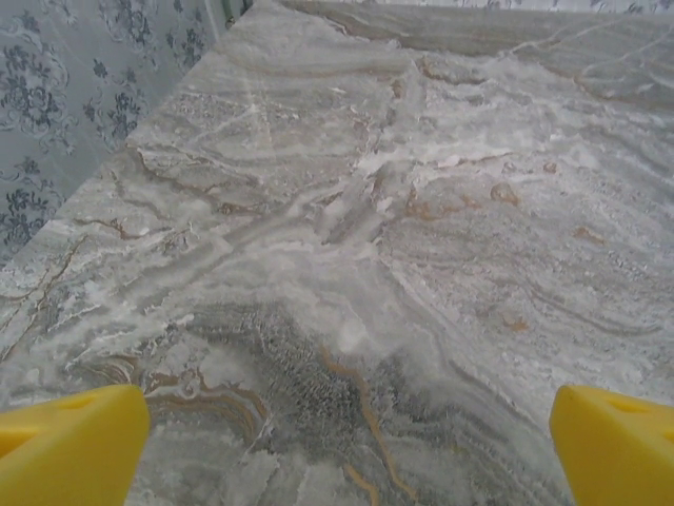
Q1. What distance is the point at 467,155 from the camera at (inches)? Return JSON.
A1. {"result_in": 9.1}

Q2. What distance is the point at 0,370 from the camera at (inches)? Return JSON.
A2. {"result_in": 6.7}

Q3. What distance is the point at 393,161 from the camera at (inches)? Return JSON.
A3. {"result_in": 9.2}

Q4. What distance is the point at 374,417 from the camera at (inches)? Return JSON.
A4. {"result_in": 5.8}

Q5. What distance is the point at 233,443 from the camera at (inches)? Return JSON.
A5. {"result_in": 5.8}

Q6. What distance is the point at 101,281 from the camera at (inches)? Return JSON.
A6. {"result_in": 7.7}

